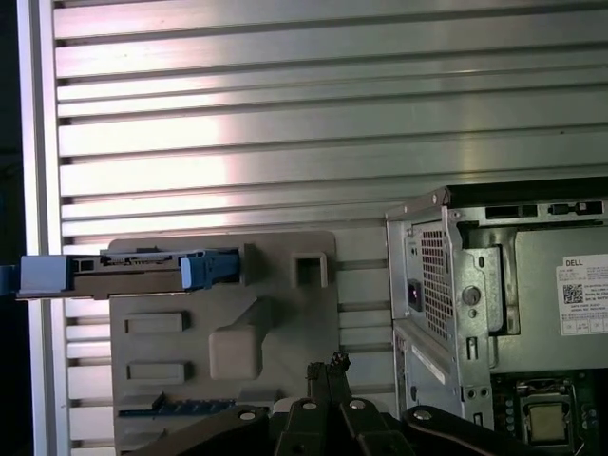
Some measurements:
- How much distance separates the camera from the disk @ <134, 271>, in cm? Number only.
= 21.0
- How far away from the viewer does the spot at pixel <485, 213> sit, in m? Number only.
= 0.193
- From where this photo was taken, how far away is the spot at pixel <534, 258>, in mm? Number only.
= 200
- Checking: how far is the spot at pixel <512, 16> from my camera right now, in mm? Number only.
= 361
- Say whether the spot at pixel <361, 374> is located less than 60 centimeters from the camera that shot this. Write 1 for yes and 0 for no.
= 1
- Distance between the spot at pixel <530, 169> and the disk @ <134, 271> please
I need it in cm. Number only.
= 35.6
